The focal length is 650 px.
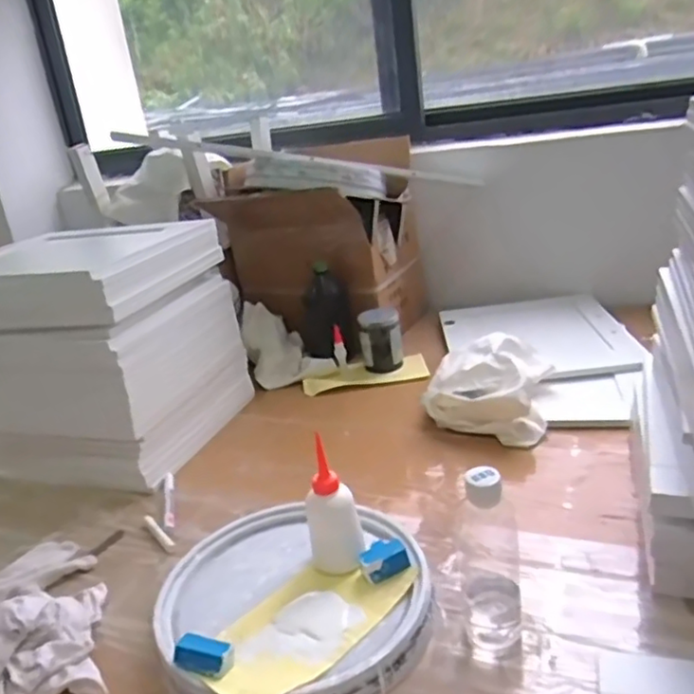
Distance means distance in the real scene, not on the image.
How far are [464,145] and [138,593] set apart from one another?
1122mm

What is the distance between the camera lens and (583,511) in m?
0.80

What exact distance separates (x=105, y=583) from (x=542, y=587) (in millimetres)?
518

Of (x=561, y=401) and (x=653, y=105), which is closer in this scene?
(x=561, y=401)

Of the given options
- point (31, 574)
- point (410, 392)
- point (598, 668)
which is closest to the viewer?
point (598, 668)

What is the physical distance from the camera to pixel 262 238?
141.9 centimetres

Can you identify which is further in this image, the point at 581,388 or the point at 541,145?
the point at 541,145

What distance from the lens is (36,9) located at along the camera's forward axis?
1746 millimetres

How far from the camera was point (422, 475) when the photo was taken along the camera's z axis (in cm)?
94.1

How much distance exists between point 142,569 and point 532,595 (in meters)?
0.48

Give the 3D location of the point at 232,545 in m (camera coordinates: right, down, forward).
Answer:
(-0.142, 0.246, 0.805)

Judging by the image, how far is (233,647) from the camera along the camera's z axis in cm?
64.3

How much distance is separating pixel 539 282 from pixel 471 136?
1.235 ft

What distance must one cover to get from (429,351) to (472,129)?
1.807ft

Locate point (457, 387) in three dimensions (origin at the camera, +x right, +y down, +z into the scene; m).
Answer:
(0.173, 0.063, 1.024)

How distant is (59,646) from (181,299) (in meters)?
0.55

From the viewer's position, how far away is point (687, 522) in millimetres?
616

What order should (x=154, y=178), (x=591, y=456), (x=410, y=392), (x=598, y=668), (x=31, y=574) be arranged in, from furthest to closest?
(x=154, y=178) > (x=410, y=392) > (x=591, y=456) > (x=31, y=574) > (x=598, y=668)

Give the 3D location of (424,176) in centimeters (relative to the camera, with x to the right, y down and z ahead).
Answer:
(16.3, -35.8, 137.5)

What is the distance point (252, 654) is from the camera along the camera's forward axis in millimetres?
635

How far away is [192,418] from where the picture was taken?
3.486 ft

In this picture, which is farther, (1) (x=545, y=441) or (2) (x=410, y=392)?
(2) (x=410, y=392)

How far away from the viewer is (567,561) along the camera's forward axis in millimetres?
723
